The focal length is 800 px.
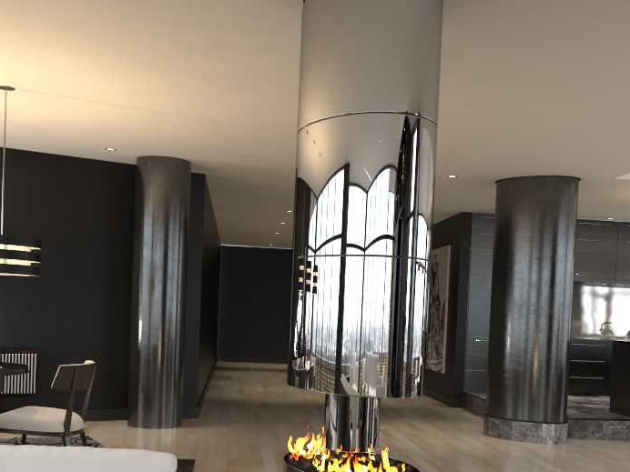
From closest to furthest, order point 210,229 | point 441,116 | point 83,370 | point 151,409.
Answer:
point 83,370 < point 441,116 < point 151,409 < point 210,229

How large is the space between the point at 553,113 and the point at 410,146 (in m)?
2.81

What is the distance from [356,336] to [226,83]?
2721 millimetres

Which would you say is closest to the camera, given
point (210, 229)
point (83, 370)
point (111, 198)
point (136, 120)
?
point (83, 370)

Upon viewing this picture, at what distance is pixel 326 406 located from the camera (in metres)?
3.67

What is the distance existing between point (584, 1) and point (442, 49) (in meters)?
0.94

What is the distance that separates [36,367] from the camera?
758cm

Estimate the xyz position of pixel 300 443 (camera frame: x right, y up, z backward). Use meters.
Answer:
(-0.07, -1.02, -3.88)

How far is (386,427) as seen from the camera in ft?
28.5

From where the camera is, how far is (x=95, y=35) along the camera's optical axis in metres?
4.71

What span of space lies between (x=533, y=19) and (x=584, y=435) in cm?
564

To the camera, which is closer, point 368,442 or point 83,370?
point 368,442

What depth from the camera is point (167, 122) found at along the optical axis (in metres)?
6.75

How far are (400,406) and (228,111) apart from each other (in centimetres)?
594

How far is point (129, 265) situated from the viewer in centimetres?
867

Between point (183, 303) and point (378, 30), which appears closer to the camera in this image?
point (378, 30)

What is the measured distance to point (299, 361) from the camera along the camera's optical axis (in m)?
3.59

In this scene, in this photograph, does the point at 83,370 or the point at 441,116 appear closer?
the point at 83,370

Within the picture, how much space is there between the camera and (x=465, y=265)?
440 inches

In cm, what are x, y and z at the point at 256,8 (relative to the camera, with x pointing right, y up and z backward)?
(-29, 112, -418)

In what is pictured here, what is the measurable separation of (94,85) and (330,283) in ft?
10.0

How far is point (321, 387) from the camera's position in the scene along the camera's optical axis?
3.42m

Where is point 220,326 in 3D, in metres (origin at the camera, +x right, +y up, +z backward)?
(-2.22, -2.12, -18.89)
